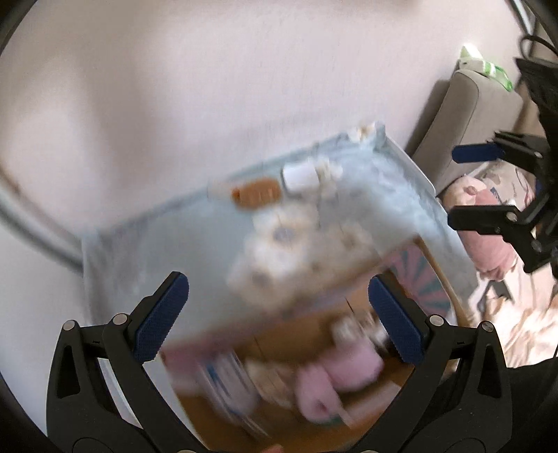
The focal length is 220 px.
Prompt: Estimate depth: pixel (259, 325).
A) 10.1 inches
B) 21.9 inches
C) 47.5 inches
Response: A

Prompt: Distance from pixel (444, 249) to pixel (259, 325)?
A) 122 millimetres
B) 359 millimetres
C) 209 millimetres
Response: B

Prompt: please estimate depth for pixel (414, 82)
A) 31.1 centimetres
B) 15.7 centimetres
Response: A

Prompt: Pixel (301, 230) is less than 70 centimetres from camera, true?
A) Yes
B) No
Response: A

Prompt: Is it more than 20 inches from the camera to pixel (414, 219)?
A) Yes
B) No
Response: B

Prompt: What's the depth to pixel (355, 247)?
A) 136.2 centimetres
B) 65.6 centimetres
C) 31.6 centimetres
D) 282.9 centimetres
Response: C

